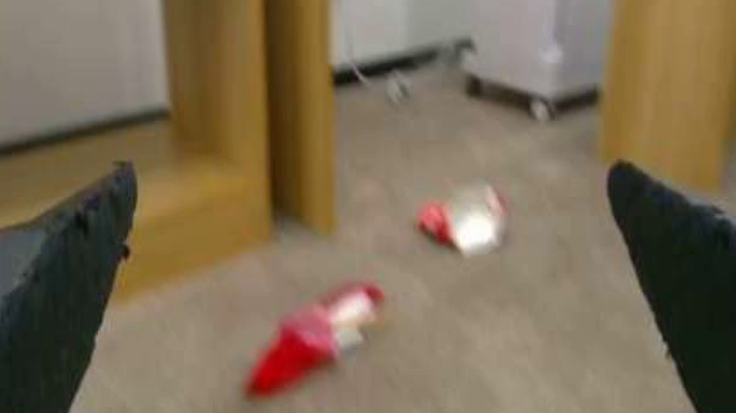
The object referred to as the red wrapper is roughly twenty-two centimetres long.
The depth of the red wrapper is seventy-four centimetres.
